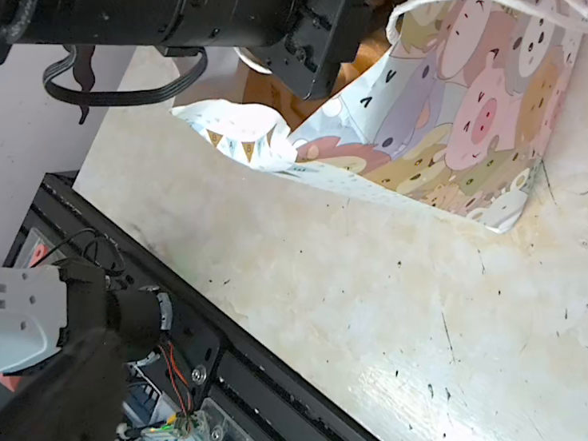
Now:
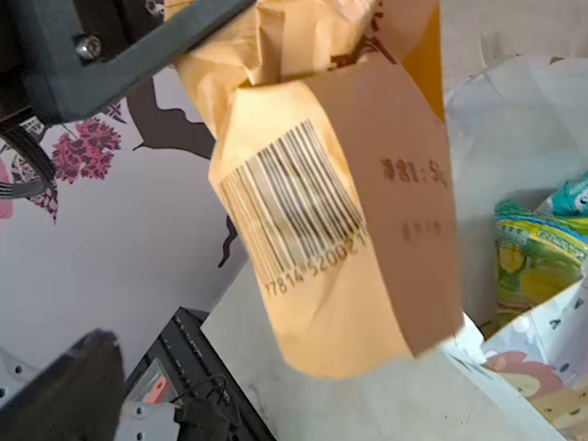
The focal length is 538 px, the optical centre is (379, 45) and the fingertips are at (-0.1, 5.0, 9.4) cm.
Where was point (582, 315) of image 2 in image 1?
[398, 87]
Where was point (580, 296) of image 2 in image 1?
[391, 68]
